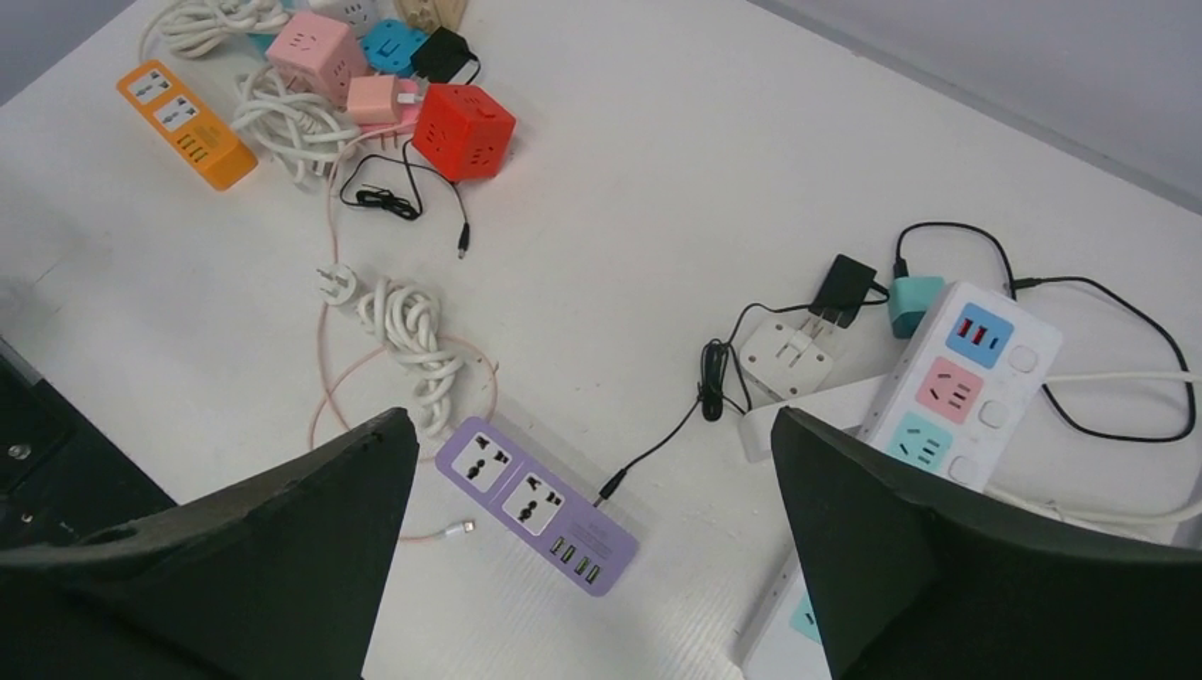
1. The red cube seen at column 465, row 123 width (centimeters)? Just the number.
7.6
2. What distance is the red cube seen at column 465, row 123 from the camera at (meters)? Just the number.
0.493
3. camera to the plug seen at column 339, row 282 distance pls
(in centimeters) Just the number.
48.1
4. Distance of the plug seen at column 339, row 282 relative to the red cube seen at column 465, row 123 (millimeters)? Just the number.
162
